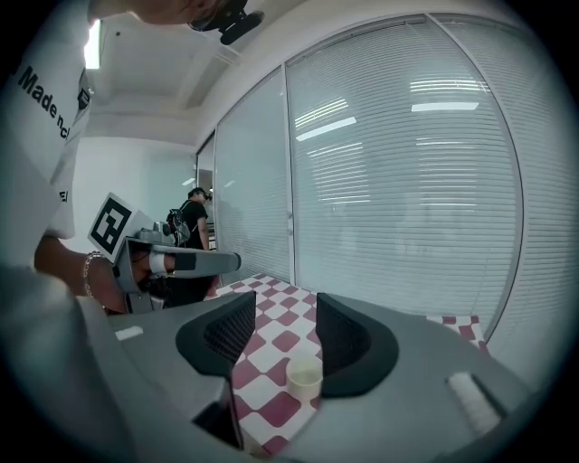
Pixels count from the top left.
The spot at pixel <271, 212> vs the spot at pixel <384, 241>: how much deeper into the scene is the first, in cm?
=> 38.0 cm
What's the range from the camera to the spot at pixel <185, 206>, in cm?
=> 132.5 cm
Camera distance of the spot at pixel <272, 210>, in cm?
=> 87.0 cm
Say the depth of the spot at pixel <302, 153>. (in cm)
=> 70.5 cm
